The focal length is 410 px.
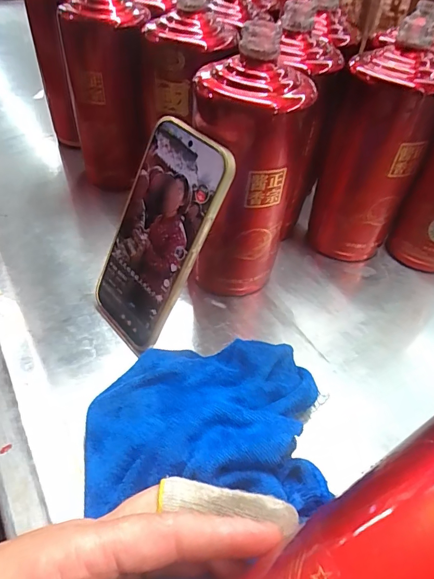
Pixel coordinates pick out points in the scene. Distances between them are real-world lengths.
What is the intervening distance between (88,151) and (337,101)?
0.275m

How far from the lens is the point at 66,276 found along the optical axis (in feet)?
1.226

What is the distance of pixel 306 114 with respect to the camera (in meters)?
0.266

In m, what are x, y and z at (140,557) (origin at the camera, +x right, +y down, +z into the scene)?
(-0.029, 0.101, 0.155)

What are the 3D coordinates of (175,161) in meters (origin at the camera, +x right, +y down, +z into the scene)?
(-0.028, -0.087, 0.280)

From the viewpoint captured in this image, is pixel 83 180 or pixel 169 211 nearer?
pixel 169 211

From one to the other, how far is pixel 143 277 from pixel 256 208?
0.321ft

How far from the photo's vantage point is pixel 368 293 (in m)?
0.379

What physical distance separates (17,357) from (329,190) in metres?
0.299

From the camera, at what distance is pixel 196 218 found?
10.74 inches

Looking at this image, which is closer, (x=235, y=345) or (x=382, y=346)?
(x=235, y=345)

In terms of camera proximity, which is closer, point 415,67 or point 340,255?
point 415,67

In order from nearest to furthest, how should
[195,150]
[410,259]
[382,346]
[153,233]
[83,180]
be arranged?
[195,150] → [153,233] → [382,346] → [410,259] → [83,180]

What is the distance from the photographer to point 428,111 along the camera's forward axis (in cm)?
30.6

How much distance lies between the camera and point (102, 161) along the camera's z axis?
45.8 cm

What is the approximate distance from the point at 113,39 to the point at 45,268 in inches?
8.46

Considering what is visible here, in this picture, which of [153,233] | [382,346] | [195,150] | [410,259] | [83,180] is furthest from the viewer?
[83,180]

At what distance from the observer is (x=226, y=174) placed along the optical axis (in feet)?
0.836

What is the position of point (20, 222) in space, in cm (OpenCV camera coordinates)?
(-20.4, -7.0, 42.8)

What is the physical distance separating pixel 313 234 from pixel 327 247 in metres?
0.021

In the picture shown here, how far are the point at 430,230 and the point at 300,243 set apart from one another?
0.398 feet

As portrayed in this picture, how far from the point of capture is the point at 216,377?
0.885 ft

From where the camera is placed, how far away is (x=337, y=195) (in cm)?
37.4
